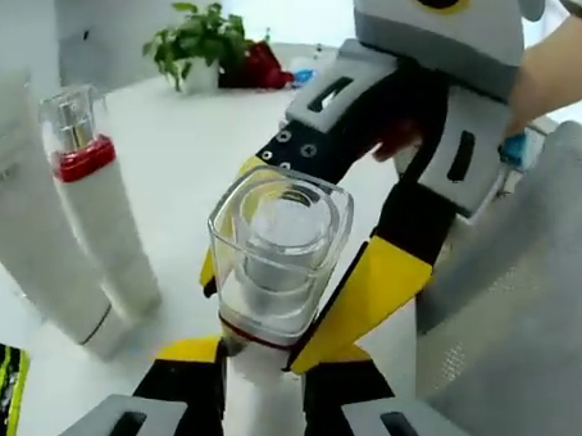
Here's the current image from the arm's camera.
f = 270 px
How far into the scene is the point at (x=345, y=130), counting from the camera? 9.9 cm
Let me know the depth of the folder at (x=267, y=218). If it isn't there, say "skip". skip
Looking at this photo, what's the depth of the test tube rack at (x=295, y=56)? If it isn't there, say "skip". skip
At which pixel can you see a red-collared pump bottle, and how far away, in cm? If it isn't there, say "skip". (x=98, y=208), 12.5 cm
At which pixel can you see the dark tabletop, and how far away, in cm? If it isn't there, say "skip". skip
